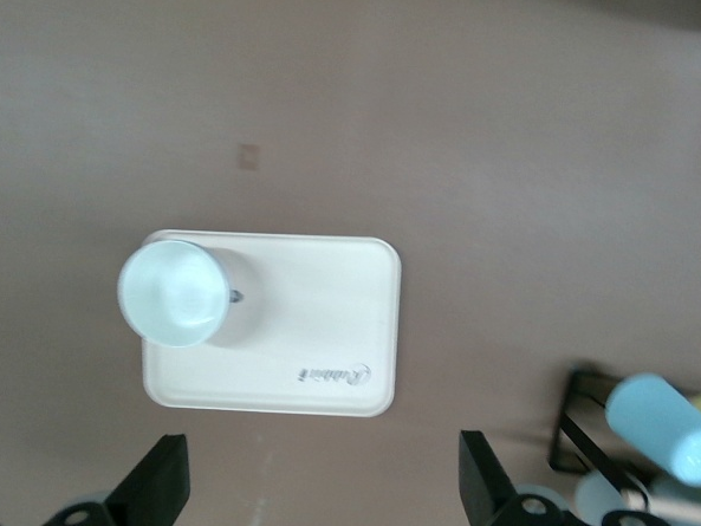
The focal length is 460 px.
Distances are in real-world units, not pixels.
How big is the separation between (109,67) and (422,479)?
2.055ft

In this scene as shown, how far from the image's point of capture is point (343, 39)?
521 millimetres

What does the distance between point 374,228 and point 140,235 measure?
282mm

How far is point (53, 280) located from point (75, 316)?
0.165ft

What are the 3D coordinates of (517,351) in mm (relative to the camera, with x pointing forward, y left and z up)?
(557, -204, -109)

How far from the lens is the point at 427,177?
53.6 cm

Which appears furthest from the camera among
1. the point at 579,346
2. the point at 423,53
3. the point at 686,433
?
the point at 579,346

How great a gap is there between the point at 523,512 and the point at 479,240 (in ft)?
1.519

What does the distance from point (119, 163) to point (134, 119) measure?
0.054m

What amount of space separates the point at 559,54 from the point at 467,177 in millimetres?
171

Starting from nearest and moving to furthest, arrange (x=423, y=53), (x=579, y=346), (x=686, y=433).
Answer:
(x=686, y=433) → (x=423, y=53) → (x=579, y=346)

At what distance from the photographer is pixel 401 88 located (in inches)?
20.67

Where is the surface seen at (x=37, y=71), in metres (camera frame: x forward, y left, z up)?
(0.535, 0.365, 0.223)

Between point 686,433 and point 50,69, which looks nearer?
point 686,433

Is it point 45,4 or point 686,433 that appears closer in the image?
point 686,433

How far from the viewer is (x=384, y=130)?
53.1 cm

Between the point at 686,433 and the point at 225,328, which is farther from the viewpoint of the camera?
the point at 225,328

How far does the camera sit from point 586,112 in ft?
1.713

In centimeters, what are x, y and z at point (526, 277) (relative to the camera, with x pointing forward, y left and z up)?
(54.6, -21.1, -1.7)

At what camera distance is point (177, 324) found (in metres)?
0.538

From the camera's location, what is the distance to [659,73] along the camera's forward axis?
1.689 ft

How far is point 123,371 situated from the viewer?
1.880 ft

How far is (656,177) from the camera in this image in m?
0.528
